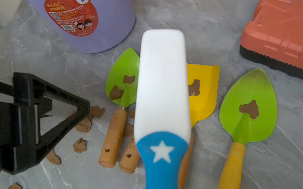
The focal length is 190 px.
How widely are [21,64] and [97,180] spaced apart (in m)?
0.316

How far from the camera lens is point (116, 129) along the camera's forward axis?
268 millimetres

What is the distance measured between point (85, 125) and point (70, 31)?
0.155 m

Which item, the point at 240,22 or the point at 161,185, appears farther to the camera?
the point at 240,22

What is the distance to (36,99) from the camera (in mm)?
163

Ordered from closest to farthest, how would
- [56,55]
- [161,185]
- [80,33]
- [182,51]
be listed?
1. [161,185]
2. [182,51]
3. [80,33]
4. [56,55]

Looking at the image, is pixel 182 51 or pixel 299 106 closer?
pixel 182 51

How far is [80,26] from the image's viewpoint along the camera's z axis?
321 millimetres

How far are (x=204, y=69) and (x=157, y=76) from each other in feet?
0.623

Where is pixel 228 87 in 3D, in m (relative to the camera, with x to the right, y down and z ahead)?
(0.123, -0.010, 0.291)

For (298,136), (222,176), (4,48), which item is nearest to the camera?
(222,176)

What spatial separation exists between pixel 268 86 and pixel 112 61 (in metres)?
0.271

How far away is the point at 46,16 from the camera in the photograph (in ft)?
1.025

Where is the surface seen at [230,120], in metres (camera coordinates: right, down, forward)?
(0.113, 0.035, 0.261)

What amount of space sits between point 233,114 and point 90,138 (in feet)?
0.731

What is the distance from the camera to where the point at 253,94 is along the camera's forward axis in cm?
26.5

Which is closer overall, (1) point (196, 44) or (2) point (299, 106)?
(2) point (299, 106)

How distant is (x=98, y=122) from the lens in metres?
0.311

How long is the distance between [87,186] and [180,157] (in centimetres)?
21.8

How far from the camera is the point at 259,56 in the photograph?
282 millimetres

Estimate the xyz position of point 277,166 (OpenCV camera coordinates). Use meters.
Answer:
(0.157, 0.083, 0.224)

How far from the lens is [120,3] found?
0.336m

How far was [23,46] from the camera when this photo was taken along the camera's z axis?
0.456 m
